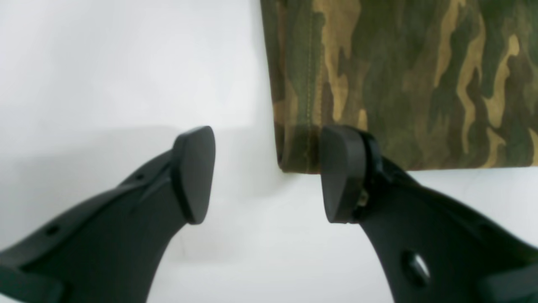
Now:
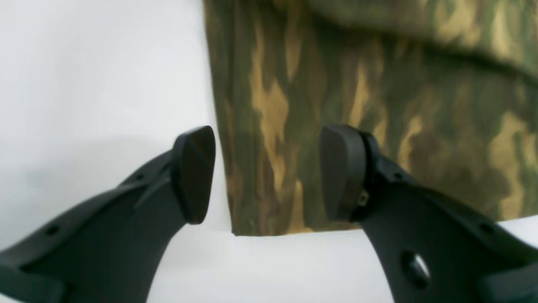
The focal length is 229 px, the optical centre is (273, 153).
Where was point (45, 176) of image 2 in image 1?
[45, 104]
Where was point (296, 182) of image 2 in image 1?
[358, 111]
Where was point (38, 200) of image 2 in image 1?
[39, 132]
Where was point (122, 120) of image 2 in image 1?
[136, 34]
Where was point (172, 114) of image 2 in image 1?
[200, 25]
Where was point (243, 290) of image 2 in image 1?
[282, 237]
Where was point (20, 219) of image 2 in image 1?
[20, 154]
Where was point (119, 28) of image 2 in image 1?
out of view
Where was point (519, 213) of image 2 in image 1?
out of view
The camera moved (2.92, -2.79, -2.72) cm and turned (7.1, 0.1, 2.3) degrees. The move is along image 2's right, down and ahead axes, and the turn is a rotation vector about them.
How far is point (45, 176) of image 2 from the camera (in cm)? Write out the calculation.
Match in image 1: (45, 104)
Lens distortion: small
With the camera's turn undone = (45, 104) rotated by (-7.1, -0.1, -2.3) degrees = (47, 142)
Disparity in y = 142 − 176 = -34 px
Pixels from centre = 142 − 153 = -11 px
Depth = (focal length × move down − pixels from centre × move ahead) ÷ disparity = (229 × (-2.79) − (-11) × (-2.72)) ÷ (-34) = (-638.91 − 29.92) ÷ (-34) = -668.83 ÷ (-34) = 19.7 cm
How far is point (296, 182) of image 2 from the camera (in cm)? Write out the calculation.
Match in image 1: (358, 111)
Lens distortion: small
With the camera's turn undone = (358, 111) rotated by (-7.1, -0.1, -2.3) degrees = (355, 137)
Disparity in x = 355 − 296 = 59 px
Pixels from centre = 355 − 273 = 82 px
Depth = (focal length × move right − pixels from centre × move ahead) ÷ disparity = (229 × 2.92 − 82 × (-2.72)) ÷ 59 = (668.68 − (-223.04)) ÷ 59 = 891.72 ÷ 59 = 15.1 cm
